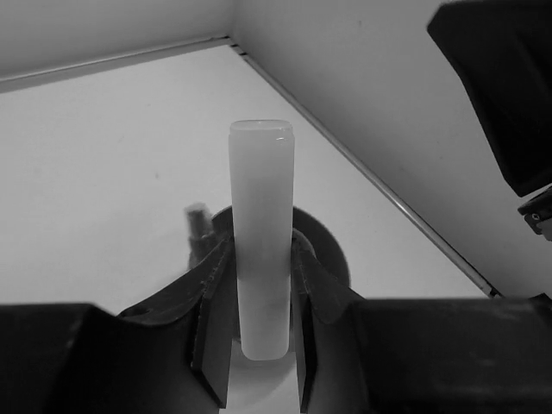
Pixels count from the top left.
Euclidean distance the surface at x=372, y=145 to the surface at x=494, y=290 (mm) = 297
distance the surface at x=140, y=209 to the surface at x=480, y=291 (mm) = 469
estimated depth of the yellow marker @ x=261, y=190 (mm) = 124
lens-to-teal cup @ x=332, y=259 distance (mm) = 342
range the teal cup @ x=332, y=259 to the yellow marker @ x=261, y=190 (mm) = 233
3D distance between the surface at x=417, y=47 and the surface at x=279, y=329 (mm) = 450
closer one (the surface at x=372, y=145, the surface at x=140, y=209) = surface at x=140, y=209
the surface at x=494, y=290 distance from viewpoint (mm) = 509
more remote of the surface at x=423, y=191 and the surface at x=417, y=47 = surface at x=423, y=191
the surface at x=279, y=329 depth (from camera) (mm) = 151
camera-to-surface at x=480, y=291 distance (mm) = 470
